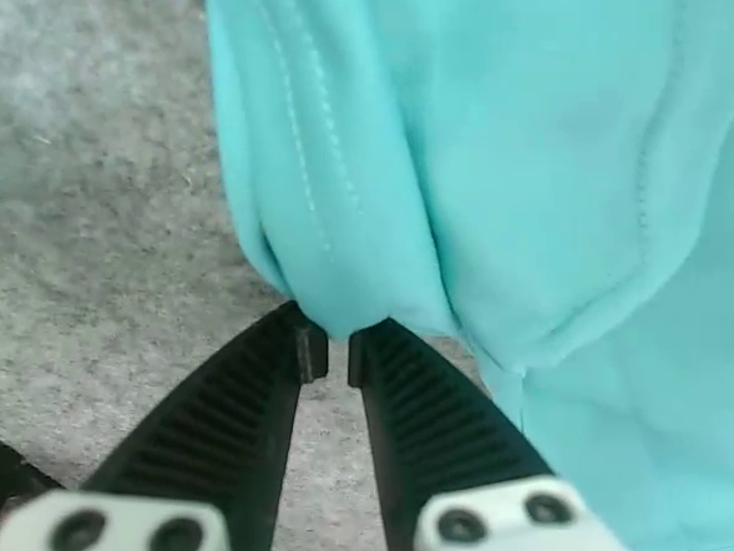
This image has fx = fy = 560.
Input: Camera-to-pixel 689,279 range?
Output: About 5.4 inches from the camera.
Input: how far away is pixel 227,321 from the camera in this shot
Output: Depth: 6.3 inches.
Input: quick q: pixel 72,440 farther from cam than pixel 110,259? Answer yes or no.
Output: yes
